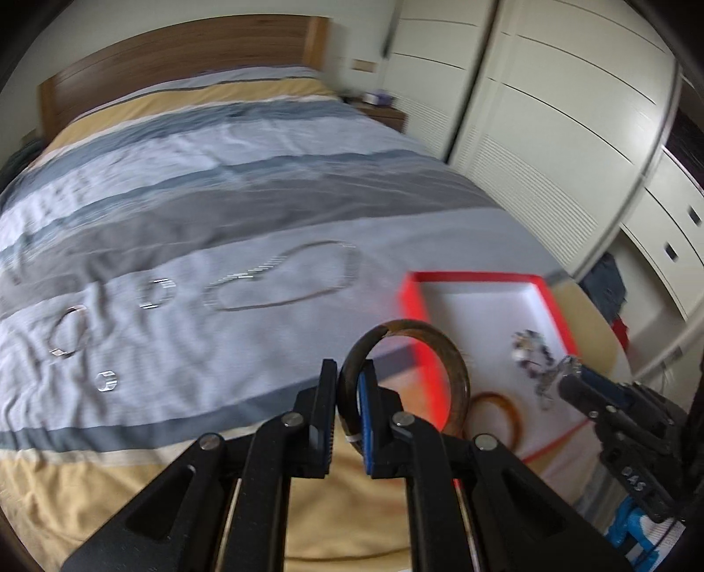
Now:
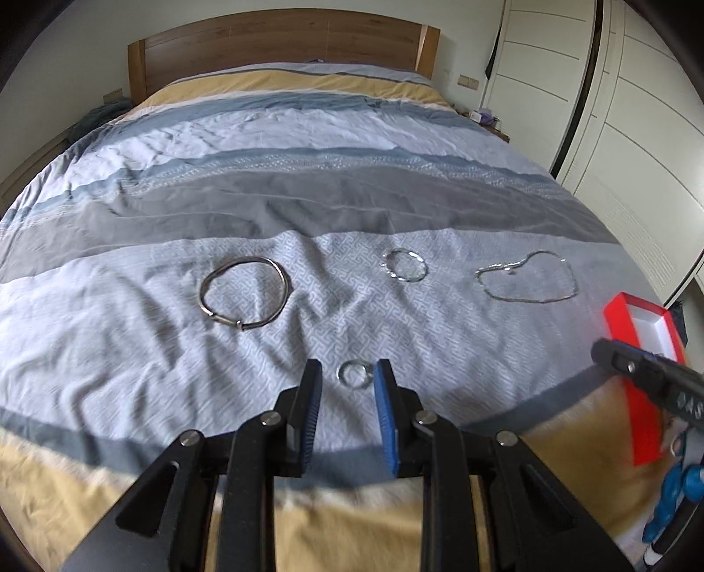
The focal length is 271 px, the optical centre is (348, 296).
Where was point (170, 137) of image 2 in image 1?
[57, 192]
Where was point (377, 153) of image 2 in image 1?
[196, 177]
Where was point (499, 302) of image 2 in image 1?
[225, 313]
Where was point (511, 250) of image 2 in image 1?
[265, 253]
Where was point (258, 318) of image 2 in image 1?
[71, 350]
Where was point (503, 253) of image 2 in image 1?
[251, 260]
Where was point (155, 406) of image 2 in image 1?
[32, 408]
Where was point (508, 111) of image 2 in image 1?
[405, 87]
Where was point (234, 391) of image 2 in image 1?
[59, 396]
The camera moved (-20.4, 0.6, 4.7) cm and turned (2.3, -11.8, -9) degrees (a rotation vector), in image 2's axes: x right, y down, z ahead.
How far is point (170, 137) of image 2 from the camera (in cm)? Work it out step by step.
Same point in image 1: (57, 192)
Lens distortion: too large to triangulate
Estimated depth ≈ 44.6 cm
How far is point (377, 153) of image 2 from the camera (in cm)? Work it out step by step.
Same point in image 1: (196, 177)
Lens distortion: too large to triangulate
Estimated depth ≈ 40.5 cm
